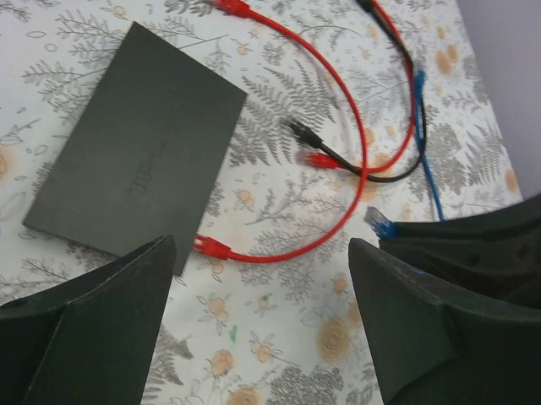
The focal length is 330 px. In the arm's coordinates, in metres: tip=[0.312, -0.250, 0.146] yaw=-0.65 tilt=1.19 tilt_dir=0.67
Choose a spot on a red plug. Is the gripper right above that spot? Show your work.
Red plug: pixel (207, 246)
Going straight down, the gripper lands at: (185, 258)
Offset right in the image ≈ 0.019 m
Offset up in the image ≈ 0.010 m
Image right, in the arm's axes = (cos(yaw), sin(yaw)) = (cos(-0.65), sin(-0.65)) = (0.796, -0.605)
Image up, in the arm's axes = (-sin(yaw), cos(yaw)) = (0.605, 0.796)
Move = offset right * image right + offset up * image up = 0.019 * (0.796, -0.605) + 0.010 * (0.605, 0.796) = (0.021, -0.004) m
New position = tip + move = (0.312, -0.250) + (0.021, -0.004) = (0.333, -0.254) m
Distance to move = sqrt(0.021^2 + (-0.004)^2) = 0.021 m
Lined up (within 0.02 m)? 0.021 >= 0.02, so no
